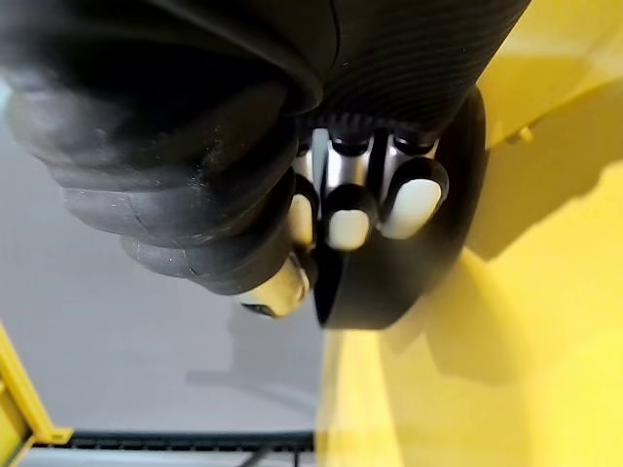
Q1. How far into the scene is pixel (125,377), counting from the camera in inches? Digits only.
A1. 28.4

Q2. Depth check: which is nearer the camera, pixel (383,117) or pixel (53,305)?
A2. pixel (383,117)

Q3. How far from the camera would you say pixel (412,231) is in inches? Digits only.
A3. 4.6

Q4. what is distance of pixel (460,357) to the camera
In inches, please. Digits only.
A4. 6.4

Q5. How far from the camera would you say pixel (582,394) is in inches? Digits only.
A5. 3.8

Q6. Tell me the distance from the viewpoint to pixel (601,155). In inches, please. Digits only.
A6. 3.8

